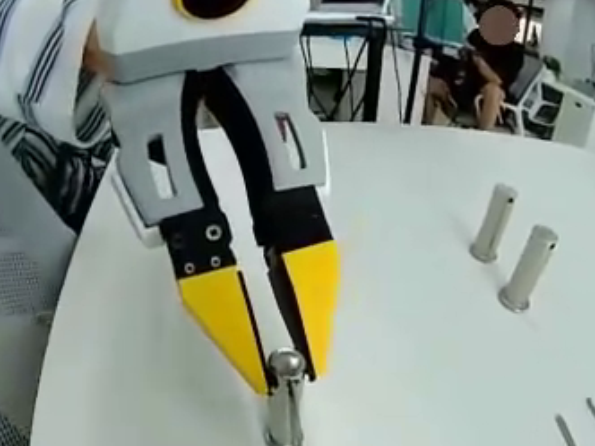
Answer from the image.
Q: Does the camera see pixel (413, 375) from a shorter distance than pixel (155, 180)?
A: nope
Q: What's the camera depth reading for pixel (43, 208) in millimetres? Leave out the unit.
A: 277
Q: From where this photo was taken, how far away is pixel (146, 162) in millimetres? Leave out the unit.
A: 127
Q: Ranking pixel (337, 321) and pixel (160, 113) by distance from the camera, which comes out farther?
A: pixel (337, 321)
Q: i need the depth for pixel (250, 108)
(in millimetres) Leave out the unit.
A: 144
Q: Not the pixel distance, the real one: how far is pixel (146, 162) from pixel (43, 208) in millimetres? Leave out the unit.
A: 223
